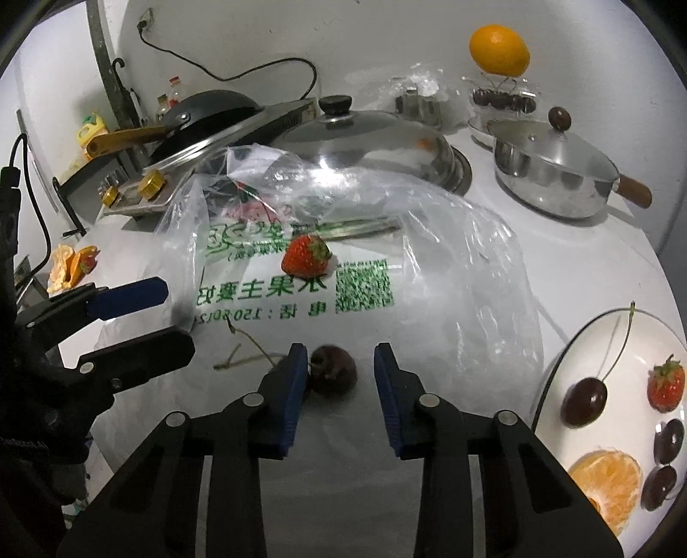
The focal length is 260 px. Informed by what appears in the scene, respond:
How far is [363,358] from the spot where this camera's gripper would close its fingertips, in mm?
30

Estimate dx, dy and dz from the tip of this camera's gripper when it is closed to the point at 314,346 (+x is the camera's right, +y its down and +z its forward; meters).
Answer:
(-0.017, 0.006, 0.037)

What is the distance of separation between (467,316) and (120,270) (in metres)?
0.445

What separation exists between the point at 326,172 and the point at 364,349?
0.134 m

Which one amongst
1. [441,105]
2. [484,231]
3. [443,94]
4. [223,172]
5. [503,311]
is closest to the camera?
[503,311]

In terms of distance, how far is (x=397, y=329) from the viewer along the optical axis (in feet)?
0.533

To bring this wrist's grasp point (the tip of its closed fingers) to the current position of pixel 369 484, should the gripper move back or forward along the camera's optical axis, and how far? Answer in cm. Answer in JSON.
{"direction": "back", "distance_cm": 2.7}

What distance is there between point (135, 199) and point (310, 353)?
0.363 meters

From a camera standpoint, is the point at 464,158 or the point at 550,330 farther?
the point at 464,158

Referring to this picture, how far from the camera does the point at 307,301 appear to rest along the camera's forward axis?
0.194 metres

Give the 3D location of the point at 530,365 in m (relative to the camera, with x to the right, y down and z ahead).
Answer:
(0.078, 0.035, 0.084)

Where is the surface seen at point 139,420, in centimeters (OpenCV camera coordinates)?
(-15.6, 10.9, 14.0)

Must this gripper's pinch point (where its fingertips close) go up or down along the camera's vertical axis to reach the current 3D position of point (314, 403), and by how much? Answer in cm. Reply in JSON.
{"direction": "down", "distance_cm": 3.4}

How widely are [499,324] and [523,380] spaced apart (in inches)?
1.08

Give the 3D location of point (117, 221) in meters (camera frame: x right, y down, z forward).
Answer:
(-0.571, -0.152, 0.486)

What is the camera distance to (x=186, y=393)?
15.4 cm

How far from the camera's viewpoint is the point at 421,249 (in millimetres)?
171

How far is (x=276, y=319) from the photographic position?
0.613ft

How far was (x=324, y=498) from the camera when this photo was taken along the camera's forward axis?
10.0 centimetres

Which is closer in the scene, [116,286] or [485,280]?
[485,280]

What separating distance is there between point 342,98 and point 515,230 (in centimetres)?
24.8

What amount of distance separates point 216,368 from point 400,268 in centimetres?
15.5

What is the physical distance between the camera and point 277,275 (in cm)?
22.0

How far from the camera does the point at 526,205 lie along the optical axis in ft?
0.741

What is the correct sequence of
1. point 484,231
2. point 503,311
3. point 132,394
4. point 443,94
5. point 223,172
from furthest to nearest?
point 443,94 > point 223,172 > point 132,394 > point 484,231 > point 503,311

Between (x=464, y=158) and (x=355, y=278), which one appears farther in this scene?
(x=464, y=158)

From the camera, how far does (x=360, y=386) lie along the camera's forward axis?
14.2cm
